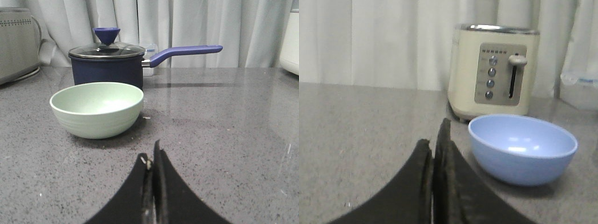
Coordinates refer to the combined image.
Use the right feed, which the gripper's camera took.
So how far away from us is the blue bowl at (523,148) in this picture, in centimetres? around 41.8 cm
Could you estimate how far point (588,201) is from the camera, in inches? around 13.1 in
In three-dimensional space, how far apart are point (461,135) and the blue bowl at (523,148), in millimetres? around 116 mm
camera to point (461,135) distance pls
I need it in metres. around 0.493 m
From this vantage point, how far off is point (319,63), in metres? around 0.752 m
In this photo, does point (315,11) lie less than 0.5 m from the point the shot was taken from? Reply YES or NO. NO
